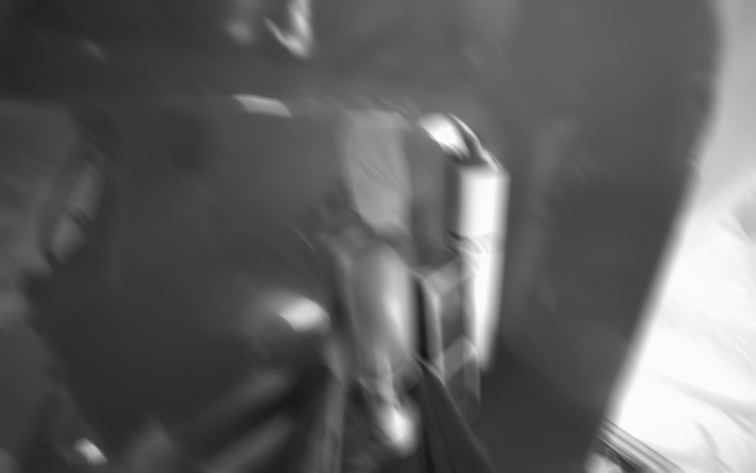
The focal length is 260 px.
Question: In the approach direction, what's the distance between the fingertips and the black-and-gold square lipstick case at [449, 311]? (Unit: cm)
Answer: ~1.2 centimetres

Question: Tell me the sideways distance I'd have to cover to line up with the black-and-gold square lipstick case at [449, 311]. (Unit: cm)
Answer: 2.7 centimetres right

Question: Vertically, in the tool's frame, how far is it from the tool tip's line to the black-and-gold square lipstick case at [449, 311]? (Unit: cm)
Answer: 2.1 centimetres up

